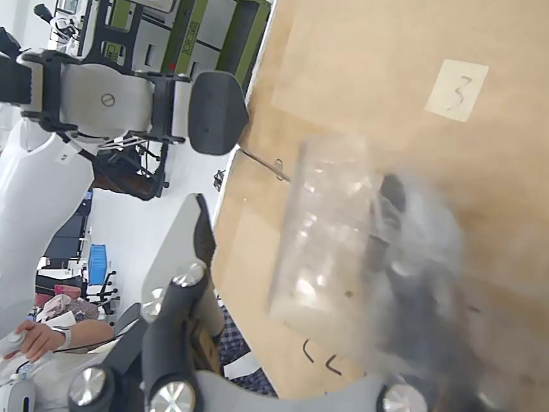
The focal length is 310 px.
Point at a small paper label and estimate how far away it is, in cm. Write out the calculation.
Pixel: (458, 90)
Edges: (445, 117), (466, 61)
Span in pixels = √((466 − 445)² + (117 − 61)²) = 60 px
Actual span ≈ 2.1 cm
Distance = focal length × actual span / span in pixels = 310 × 2.1 / 60 = 10.8 cm
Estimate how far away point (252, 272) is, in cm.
21.5
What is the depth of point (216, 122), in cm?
21.5
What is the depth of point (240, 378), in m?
0.81
